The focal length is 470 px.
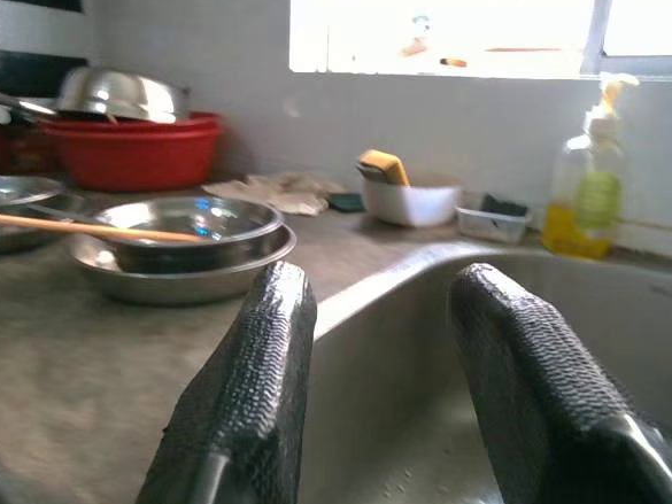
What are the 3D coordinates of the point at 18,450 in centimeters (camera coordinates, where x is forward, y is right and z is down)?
(21.5, -14.4, 9.0)

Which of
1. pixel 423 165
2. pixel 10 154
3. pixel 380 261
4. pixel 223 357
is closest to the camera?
pixel 223 357

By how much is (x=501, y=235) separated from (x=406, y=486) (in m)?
0.287

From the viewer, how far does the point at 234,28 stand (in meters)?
0.829

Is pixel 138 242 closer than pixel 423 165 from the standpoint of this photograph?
Yes

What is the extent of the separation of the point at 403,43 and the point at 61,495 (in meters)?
0.893

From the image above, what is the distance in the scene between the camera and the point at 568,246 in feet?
1.664

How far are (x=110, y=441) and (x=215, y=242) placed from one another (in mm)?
165

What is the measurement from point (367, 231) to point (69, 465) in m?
0.409

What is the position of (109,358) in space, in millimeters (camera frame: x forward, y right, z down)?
(286, -138, 65)

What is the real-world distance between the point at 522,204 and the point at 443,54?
42.6 cm

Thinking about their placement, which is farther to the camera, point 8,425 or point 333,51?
point 333,51

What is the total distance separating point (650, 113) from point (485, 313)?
532 millimetres

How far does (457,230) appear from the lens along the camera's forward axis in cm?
58.2

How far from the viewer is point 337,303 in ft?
1.219

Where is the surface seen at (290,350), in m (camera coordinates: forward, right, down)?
(0.071, -0.007, 0.015)

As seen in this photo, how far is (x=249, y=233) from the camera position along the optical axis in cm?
36.9

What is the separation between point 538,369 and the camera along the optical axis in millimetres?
64

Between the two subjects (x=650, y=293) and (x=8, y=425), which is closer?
(x=8, y=425)

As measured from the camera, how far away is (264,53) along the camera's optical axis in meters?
0.806

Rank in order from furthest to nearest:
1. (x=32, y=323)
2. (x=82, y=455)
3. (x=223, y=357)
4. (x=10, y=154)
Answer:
(x=10, y=154), (x=32, y=323), (x=82, y=455), (x=223, y=357)

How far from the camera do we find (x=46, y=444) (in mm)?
218

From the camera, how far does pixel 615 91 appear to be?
1.495 ft
